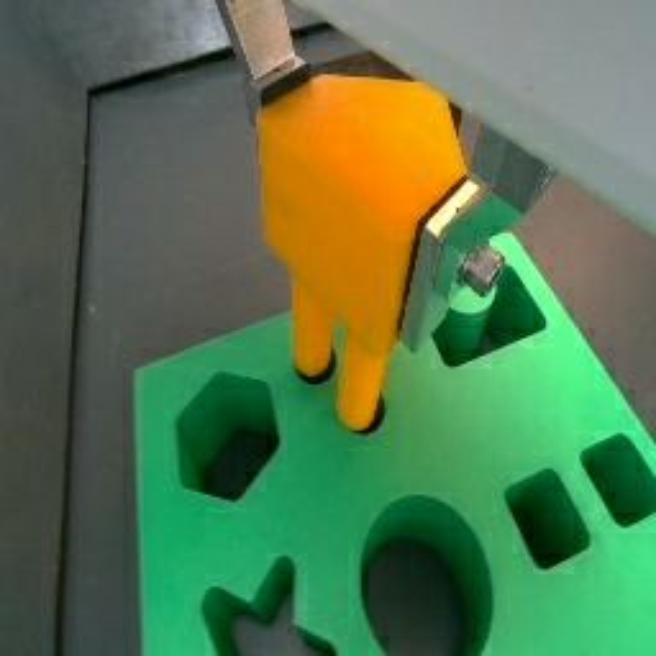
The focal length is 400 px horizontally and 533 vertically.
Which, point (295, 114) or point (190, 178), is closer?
point (295, 114)

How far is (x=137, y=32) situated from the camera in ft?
1.446

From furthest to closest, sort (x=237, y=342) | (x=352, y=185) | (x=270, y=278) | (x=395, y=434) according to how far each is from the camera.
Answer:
(x=270, y=278)
(x=237, y=342)
(x=395, y=434)
(x=352, y=185)

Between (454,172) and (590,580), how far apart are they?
5.24 inches

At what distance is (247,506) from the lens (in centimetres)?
17.8

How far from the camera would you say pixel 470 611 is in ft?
0.609

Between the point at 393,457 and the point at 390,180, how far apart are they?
0.100 m

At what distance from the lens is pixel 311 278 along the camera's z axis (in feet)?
0.505

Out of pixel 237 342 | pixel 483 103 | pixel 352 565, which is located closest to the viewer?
pixel 483 103

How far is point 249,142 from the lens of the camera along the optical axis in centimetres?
38.9

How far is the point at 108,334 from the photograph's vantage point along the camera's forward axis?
0.291 metres

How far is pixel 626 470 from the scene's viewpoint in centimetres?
18.8

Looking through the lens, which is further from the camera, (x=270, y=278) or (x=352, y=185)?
(x=270, y=278)

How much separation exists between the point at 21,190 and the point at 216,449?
0.227m

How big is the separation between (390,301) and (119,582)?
0.189 metres

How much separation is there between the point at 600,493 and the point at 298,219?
0.187 m

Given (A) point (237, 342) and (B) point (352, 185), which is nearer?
(B) point (352, 185)

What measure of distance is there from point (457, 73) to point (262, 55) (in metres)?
0.080

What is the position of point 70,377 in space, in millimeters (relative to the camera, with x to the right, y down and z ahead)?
(-171, 24, 272)

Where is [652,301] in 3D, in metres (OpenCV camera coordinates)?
(0.233, -0.016, 0.279)

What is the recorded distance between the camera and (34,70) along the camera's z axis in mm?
383

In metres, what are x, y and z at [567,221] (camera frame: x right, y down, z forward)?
(0.198, -0.066, 0.318)

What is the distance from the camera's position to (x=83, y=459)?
24.7 centimetres
